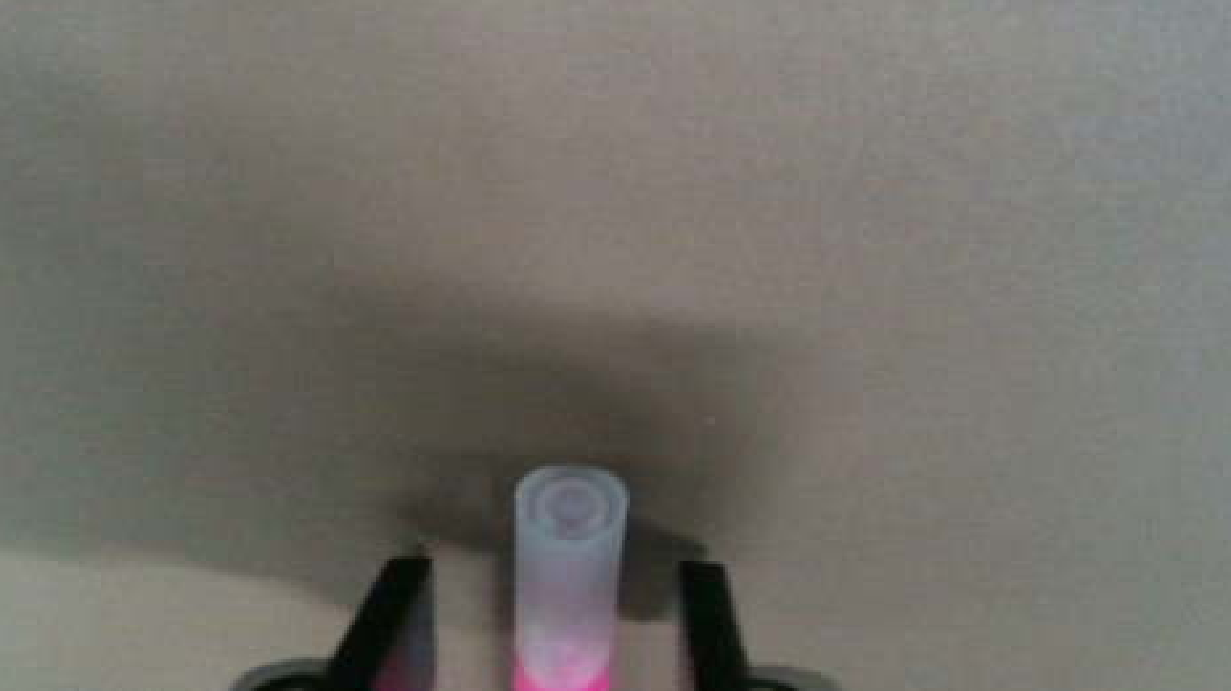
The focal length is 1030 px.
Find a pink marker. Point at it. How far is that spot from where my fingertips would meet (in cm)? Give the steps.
Where the fingertips would meet: pixel (551, 663), depth ≈ 16.4 cm
Pink marker: pixel (570, 509), depth ≈ 14.4 cm
Forward = object depth − fingertip depth = 14.4 − 16.4 = -2.0 cm
Right of the fingertips ≈ 0.4 cm
Down from the fingertips ≈ -2.9 cm
Straight-line distance = √(forward² + right² + down²) = √((-2.0)² + 0.4² + (-2.9)²) = 3.5 cm
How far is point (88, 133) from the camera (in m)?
0.12
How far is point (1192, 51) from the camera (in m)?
0.11
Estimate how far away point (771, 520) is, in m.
0.15
